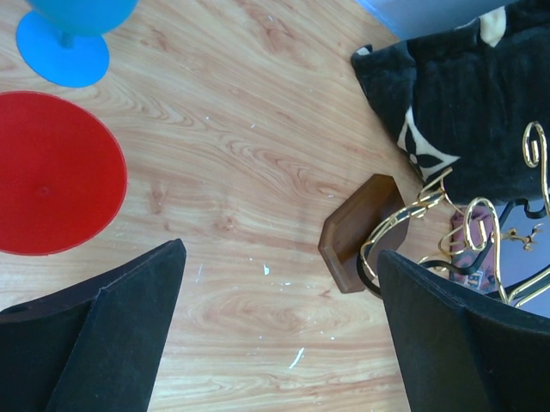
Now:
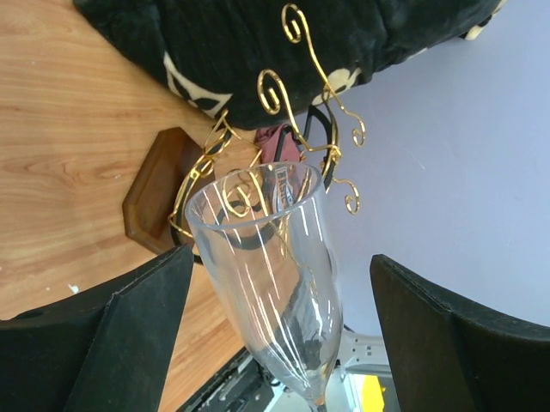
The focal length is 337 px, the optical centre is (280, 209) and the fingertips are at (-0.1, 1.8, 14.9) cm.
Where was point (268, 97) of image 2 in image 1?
[530, 148]
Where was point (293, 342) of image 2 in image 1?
out of view
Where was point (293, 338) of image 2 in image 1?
out of view
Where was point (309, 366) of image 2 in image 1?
out of view
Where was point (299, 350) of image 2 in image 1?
out of view
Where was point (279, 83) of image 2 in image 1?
[543, 140]
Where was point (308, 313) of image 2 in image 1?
out of view
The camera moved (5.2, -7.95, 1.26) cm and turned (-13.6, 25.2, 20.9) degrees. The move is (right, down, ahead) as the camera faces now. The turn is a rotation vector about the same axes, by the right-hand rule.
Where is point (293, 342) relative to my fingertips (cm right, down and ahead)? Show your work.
Match in image 1: out of view, so can't triangulate
Estimated depth ≈ 13.2 cm
Right of the camera = (x − centre x) × depth ÷ focal length = (293 − 280) × 13.2 ÷ 337 = 0.5 cm
Down from the camera = (y − centre y) × depth ÷ focal length = (342 − 209) × 13.2 ÷ 337 = 5.2 cm
From the fingertips = (right, down, depth) − fingertips = (0.5, 5.2, 13.2) − (-0.1, 1.8, 14.9) = (0.6, 3.4, -1.7) cm
Between the fingers? maybe
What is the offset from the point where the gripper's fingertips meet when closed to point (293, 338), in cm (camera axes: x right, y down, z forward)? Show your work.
Match in image 1: out of view, so can't triangulate
Estimated depth ≈ 13.1 cm
Right of the camera = (x − centre x) × depth ÷ focal length = (293 − 280) × 13.1 ÷ 337 = 0.5 cm
Down from the camera = (y − centre y) × depth ÷ focal length = (338 − 209) × 13.1 ÷ 337 = 5.0 cm
From the fingertips = (right, down, depth) − fingertips = (0.5, 5.0, 13.1) − (-0.1, 1.8, 14.9) = (0.6, 3.2, -1.8) cm
Between the fingers? maybe
